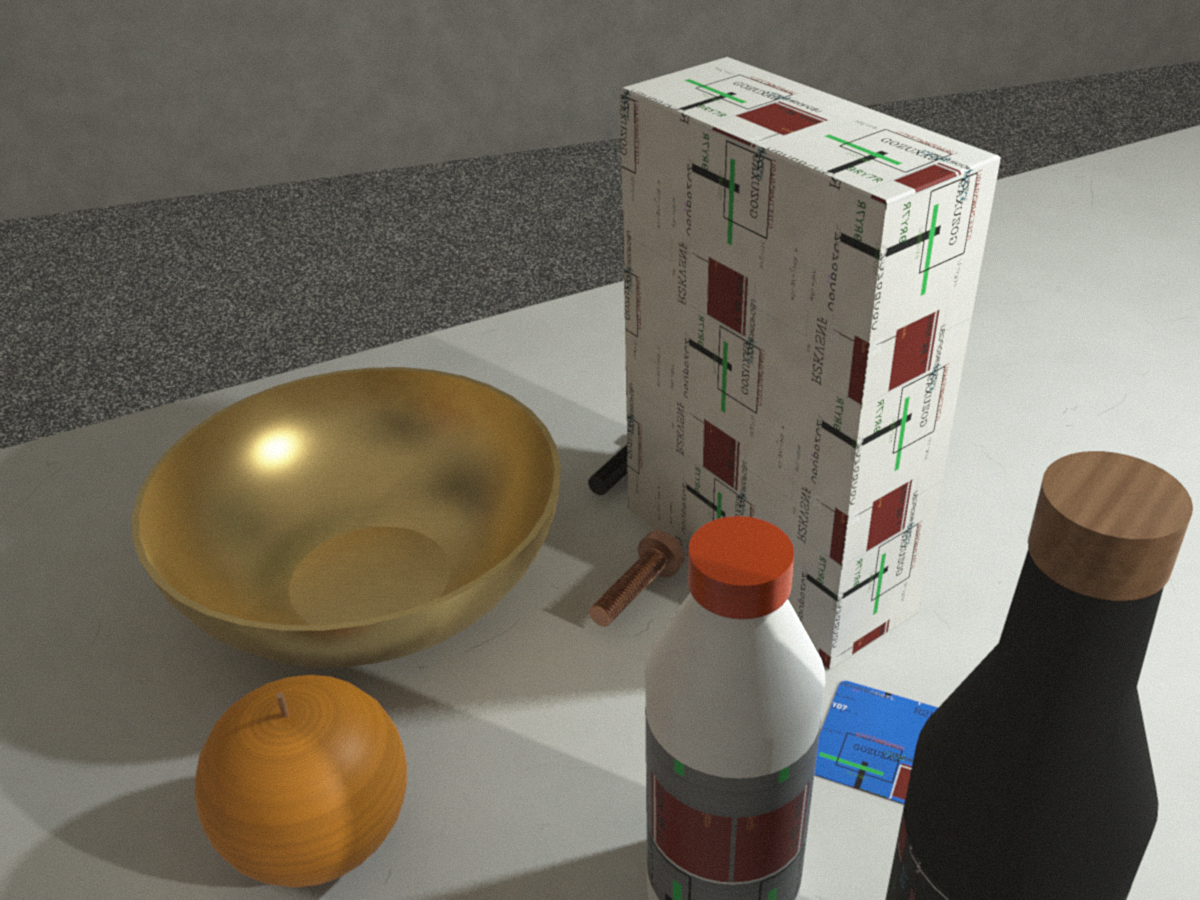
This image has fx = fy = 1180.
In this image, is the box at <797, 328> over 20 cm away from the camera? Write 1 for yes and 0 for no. 1
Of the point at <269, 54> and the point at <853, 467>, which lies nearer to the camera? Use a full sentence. Looking at the point at <269, 54> and the point at <853, 467>, the camera sits closer to the point at <853, 467>.
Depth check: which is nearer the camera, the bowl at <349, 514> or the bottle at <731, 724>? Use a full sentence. Depth-wise, of the bowl at <349, 514> and the bottle at <731, 724>, the nearer is the bottle.
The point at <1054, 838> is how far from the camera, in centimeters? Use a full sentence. The depth of the point at <1054, 838> is 28.0 cm.
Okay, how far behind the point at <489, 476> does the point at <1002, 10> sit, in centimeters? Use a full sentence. With the point at <489, 476> set to zero depth, the point at <1002, 10> sits at 224.5 cm.
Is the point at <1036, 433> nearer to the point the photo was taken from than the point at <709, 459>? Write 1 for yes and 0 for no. 0
